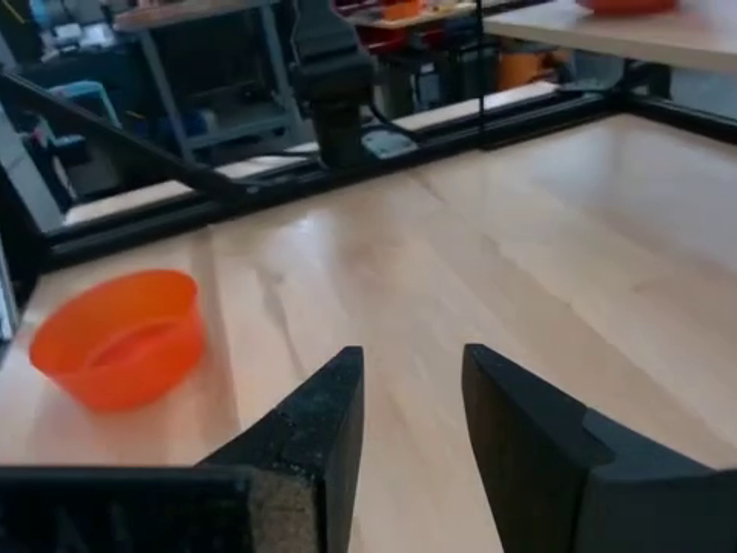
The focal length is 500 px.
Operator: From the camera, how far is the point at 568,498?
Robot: 6.2 centimeters
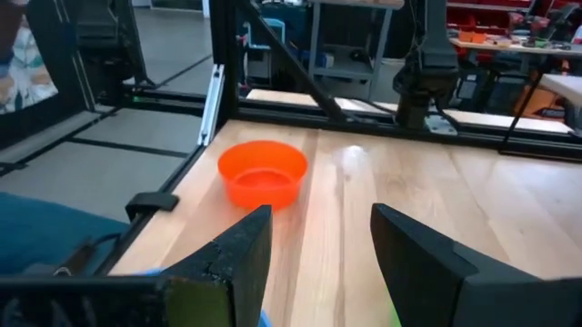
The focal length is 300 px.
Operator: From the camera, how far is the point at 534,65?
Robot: 238.8 centimeters
